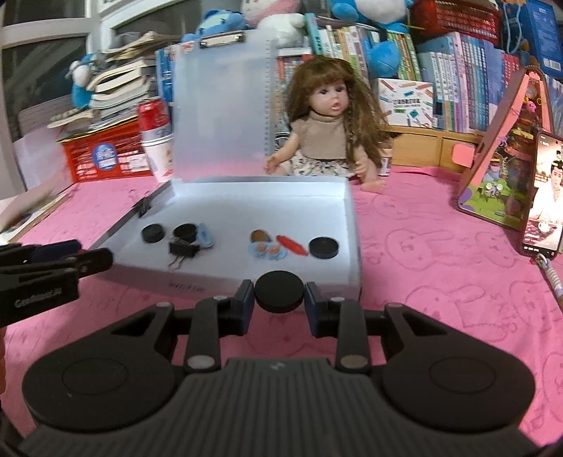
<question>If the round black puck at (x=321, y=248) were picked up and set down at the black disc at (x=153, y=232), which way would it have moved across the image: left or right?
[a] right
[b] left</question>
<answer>b</answer>
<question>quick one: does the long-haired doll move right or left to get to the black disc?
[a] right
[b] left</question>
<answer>b</answer>
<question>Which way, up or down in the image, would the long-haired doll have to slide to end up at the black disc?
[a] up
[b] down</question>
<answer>b</answer>
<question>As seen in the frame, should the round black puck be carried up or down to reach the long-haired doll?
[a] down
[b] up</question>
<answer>b</answer>
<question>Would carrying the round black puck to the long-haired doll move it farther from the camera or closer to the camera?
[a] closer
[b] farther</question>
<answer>b</answer>
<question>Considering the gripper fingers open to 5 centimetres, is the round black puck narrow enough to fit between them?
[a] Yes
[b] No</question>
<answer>a</answer>
